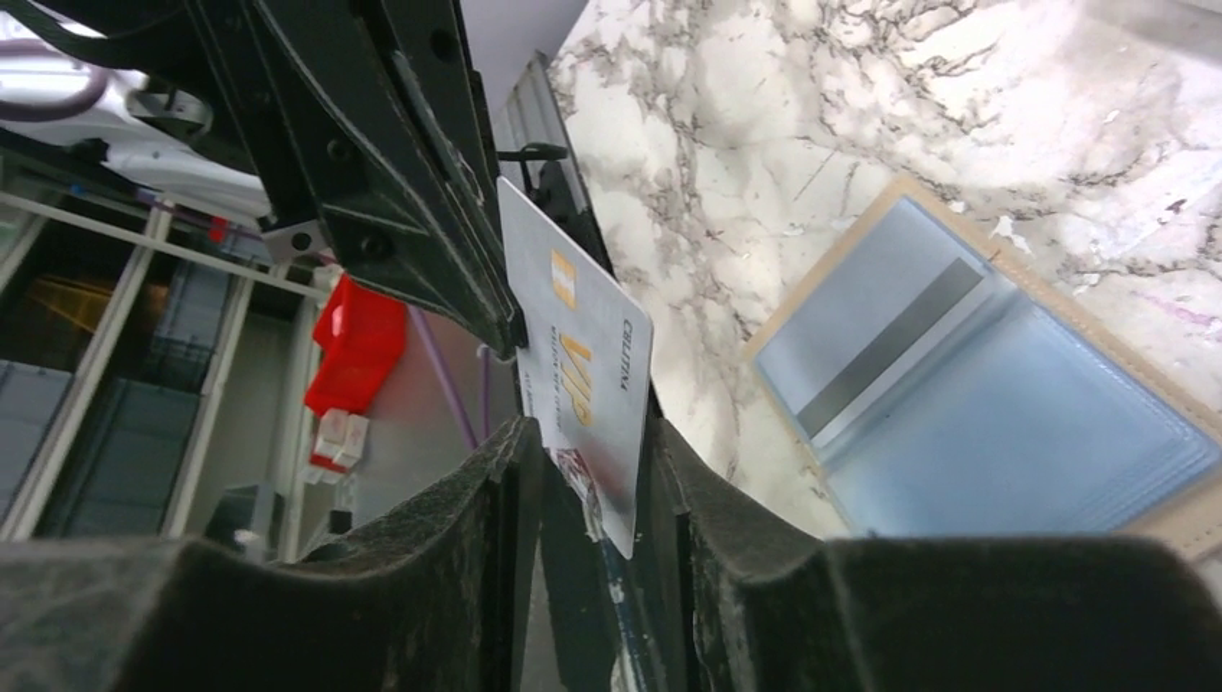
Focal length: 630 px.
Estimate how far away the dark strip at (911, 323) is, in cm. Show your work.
Actual size: about 8.5 cm
Opposite edges: (804, 429), (970, 267)
Size in pixels = sqrt((970 - 804)^2 + (429 - 267)^2) = 232 px
Depth = focal length * actual size / size in pixels = 630 * 8.5 / 232 = 23.1 cm
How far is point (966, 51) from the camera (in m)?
0.246
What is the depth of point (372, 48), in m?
0.155
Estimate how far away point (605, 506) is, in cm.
15.2
